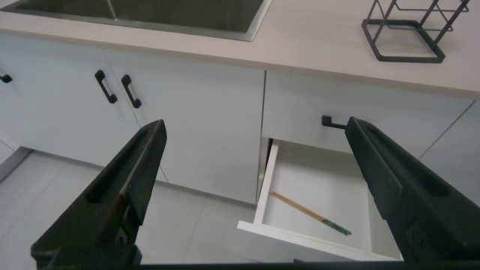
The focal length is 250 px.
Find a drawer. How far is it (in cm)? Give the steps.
Pixel: (414, 115)
Edge pixels: (264, 105), (443, 131)
Size in pixels = sqrt((443 - 264)**2 + (131 - 105)**2) = 181 px
True size ~ 37.5 cm
Distance = focal length * true size / size in pixels = 250 * 37.5 / 181 = 51.8 cm
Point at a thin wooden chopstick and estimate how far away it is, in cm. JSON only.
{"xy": [280, 197], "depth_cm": 74.4}
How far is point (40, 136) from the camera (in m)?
1.00
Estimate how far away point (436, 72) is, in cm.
45.4
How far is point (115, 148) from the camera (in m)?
0.92
